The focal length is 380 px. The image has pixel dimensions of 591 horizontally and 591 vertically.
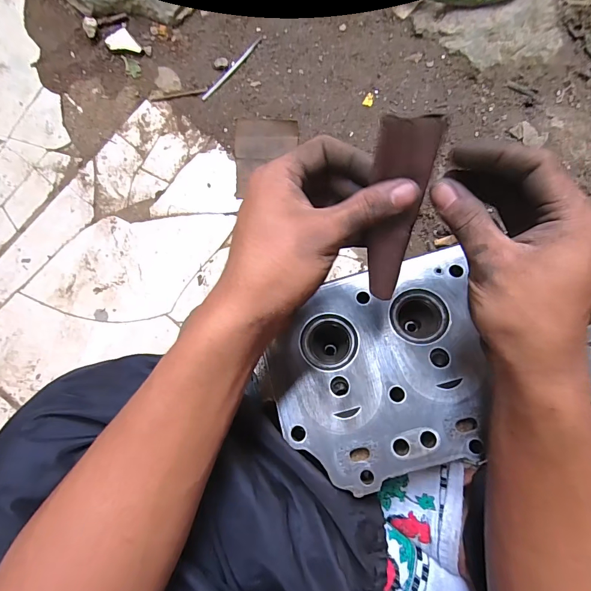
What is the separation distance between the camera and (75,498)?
20.1 centimetres

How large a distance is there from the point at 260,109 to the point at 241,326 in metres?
0.358

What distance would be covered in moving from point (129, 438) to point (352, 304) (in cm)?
20.9

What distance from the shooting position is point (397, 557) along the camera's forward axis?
34.2cm

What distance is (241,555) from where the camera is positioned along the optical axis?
0.904 feet

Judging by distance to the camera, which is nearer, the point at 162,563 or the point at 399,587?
the point at 162,563

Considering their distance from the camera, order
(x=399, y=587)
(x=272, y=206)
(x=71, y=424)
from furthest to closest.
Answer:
(x=399, y=587) > (x=71, y=424) > (x=272, y=206)

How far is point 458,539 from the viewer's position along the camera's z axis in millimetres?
332

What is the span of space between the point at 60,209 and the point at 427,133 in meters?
0.435

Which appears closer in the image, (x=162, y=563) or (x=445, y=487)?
(x=162, y=563)

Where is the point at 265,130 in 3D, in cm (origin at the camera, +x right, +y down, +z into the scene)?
(-3.7, -20.1, 45.7)

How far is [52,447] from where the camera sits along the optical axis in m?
0.238

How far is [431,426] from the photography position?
299 millimetres

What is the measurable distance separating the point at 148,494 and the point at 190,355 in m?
0.076

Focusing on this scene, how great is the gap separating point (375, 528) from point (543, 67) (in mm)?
546

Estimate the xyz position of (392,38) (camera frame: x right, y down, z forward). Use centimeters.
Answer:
(12.0, -31.7, 46.4)

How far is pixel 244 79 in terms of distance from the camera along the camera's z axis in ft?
1.527

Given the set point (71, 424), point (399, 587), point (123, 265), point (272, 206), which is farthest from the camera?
point (123, 265)

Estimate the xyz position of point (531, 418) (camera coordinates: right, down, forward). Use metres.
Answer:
(0.136, 0.071, 0.216)

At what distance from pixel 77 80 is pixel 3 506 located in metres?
0.465

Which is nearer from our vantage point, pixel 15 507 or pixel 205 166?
pixel 15 507

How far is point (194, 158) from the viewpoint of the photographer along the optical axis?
0.464 meters

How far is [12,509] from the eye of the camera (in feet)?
0.757
